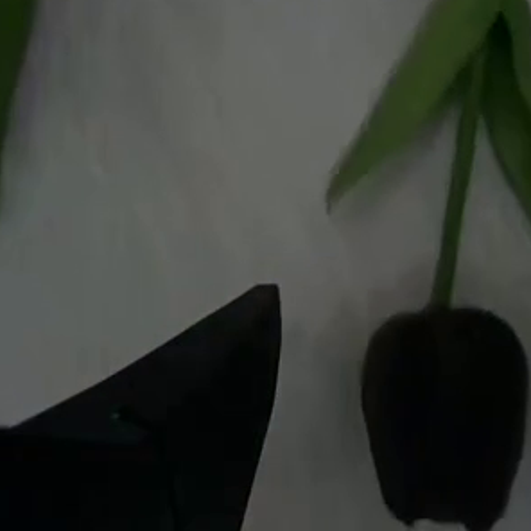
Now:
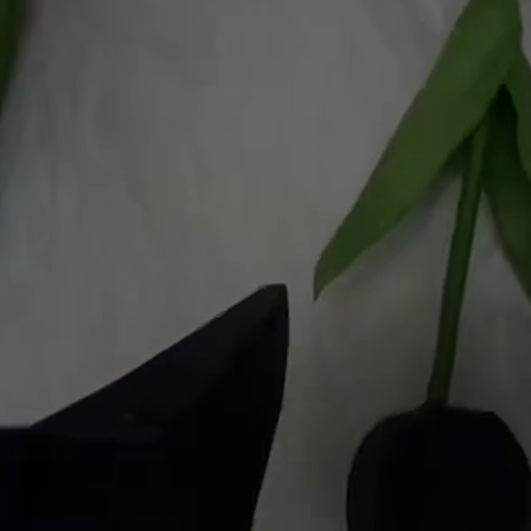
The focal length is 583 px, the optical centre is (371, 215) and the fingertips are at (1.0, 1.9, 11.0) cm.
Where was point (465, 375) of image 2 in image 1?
[465, 278]
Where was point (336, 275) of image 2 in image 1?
[346, 190]
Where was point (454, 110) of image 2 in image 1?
[456, 36]
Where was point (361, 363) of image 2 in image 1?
[369, 267]
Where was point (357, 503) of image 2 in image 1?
[369, 412]
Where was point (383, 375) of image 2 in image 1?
[389, 278]
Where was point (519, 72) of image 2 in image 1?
out of view
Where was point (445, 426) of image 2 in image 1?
[449, 333]
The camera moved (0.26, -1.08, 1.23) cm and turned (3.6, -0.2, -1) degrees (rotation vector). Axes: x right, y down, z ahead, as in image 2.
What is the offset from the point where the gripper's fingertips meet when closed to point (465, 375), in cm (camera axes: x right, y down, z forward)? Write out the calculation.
Match in image 1: (465, 278)
Lens distortion: small
Corrected for the turn = (465, 278) rotated by (-3.6, 0.2, 1) degrees = (466, 317)
Disparity in y = 317 - 375 = -58 px
Pixels from centre = 317 - 215 = 102 px
Depth = (focal length * move down - pixels from centre * move ahead) / disparity = (583 * (-1.08) - 102 * 1.23) / (-58) = (-629.64 - 125.46) / (-58) = -755.1 / (-58) = 13.0 cm
Right of the camera = (x - centre x) * depth / focal length = (465 - 371) * 13.0 / 583 = 2.1 cm
Down from the camera = (y - centre y) * depth / focal length = (375 - 215) * 13.0 / 583 = 3.6 cm
Offset = (right, down, depth) - fingertips = (2.1, 3.6, 13.0) - (1.0, 1.9, 11.0) = (1.1, 1.7, 2.0) cm
Would closing now pinch that exact spot? no
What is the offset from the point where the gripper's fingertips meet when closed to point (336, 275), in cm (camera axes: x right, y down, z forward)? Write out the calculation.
Match in image 1: (346, 190)
Lens distortion: small
Corrected for the turn = (346, 190) rotated by (-3.6, 0.2, 1) degrees = (348, 226)
Disparity in y = 226 - 275 = -49 px
Pixels from centre = 226 - 215 = 11 px
Depth = (focal length * move down - pixels from centre * move ahead) / disparity = (583 * (-1.08) - 11 * 1.23) / (-49) = (-629.64 - 13.53) / (-49) = -643.17 / (-49) = 13.1 cm
Right of the camera = (x - centre x) * depth / focal length = (336 - 371) * 13.1 / 583 = -0.8 cm
Down from the camera = (y - centre y) * depth / focal length = (275 - 215) * 13.1 / 583 = 1.3 cm
Offset = (right, down, depth) - fingertips = (-0.8, 1.3, 13.1) - (1.0, 1.9, 11.0) = (-1.8, -0.6, 2.1) cm
Would closing now pinch that exact spot? no
